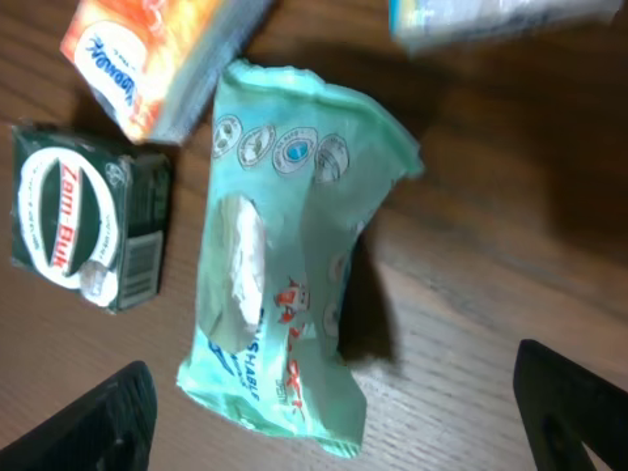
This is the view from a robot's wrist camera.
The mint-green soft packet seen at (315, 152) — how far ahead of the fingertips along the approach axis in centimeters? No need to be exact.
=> 4
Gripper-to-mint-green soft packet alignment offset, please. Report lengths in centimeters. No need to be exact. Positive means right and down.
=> [0, -4]
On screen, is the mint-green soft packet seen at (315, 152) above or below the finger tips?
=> above
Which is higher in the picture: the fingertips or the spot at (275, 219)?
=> the spot at (275, 219)
